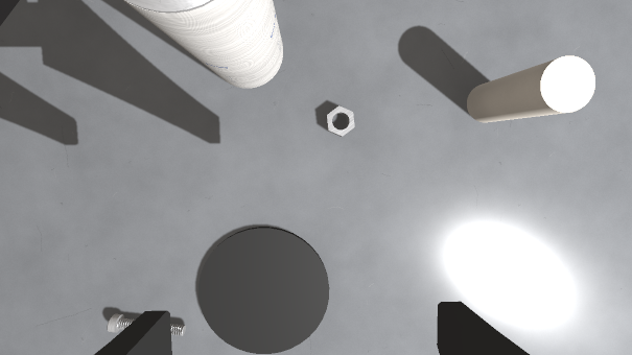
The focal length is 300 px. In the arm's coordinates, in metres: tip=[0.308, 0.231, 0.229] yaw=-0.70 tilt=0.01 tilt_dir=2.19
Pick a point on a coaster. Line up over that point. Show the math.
Coaster: at (263, 290)
Spot straight below the gripper: (305, 223)
Gap right in the picture ≈ -0.034 m
Gap up in the picture ≈ -0.052 m
Picture right, in the arm's axes = (cos(yaw), sin(yaw)) = (cos(-0.70), sin(-0.70)) = (0.765, -0.644)
Picture up, in the arm's axes = (-sin(yaw), cos(yaw)) = (0.644, 0.765)
Move = gap right × picture right + gap up × picture up = -0.034 × (0.765, -0.644) + (-0.052) × (0.644, 0.765) = (-0.059, -0.018) m
Goal = tip + move = (0.308, 0.231) + (-0.059, -0.018) = (0.249, 0.213) m
Length of the move = √((-0.059)² + (-0.018)²) = 0.062 m
Lined up already (within 0.02 m)? 0.062 ≥ 0.02, so no
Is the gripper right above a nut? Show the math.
Nut: at (348, 117)
Spot straight below the gripper: (305, 223)
Gap right in the picture ≈ 0.032 m
Gap up in the picture ≈ 0.080 m
Picture right, in the arm's axes = (cos(yaw), sin(yaw)) = (cos(-0.70), sin(-0.70)) = (0.765, -0.644)
Picture up, in the arm's axes = (-sin(yaw), cos(yaw)) = (0.644, 0.765)
Move = gap right × picture right + gap up × picture up = 0.032 × (0.765, -0.644) + 0.080 × (0.644, 0.765) = (0.076, 0.041) m
Goal = tip + move = (0.308, 0.231) + (0.076, 0.041) = (0.384, 0.272) m
Length of the move = √(0.076² + 0.041²) = 0.086 m
Lined up (within 0.02 m)? 0.086 ≥ 0.02, so no
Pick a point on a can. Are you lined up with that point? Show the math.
Can: at (213, 22)
Spot straight below the gripper: (305, 223)
Gap right in the picture ≈ -0.030 m
Gap up in the picture ≈ 0.104 m
Picture right, in the arm's axes = (cos(yaw), sin(yaw)) = (cos(-0.70), sin(-0.70)) = (0.765, -0.644)
Picture up, in the arm's axes = (-sin(yaw), cos(yaw)) = (0.644, 0.765)
Move = gap right × picture right + gap up × picture up = -0.030 × (0.765, -0.644) + 0.104 × (0.644, 0.765) = (0.044, 0.099) m
Goal = tip + move = (0.308, 0.231) + (0.044, 0.099) = (0.352, 0.330) m
Length of the move = √(0.044² + 0.099²) = 0.108 m
Lined up (within 0.02 m)? 0.108 ≥ 0.02, so no
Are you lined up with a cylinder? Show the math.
Cylinder: at (535, 91)
Spot straight below the gripper: (305, 223)
Gap right in the picture ≈ 0.125 m
Gap up in the picture ≈ 0.087 m
Picture right, in the arm's axes = (cos(yaw), sin(yaw)) = (cos(-0.70), sin(-0.70)) = (0.765, -0.644)
Picture up, in the arm's axes = (-sin(yaw), cos(yaw)) = (0.644, 0.765)
Move = gap right × picture right + gap up × picture up = 0.125 × (0.765, -0.644) + 0.087 × (0.644, 0.765) = (0.152, -0.014) m
Goal = tip + move = (0.308, 0.231) + (0.152, -0.014) = (0.460, 0.217) m
Length of the move = √(0.152² + (-0.014)²) = 0.153 m
Lined up (within 0.02 m)? 0.153 ≥ 0.02, so no
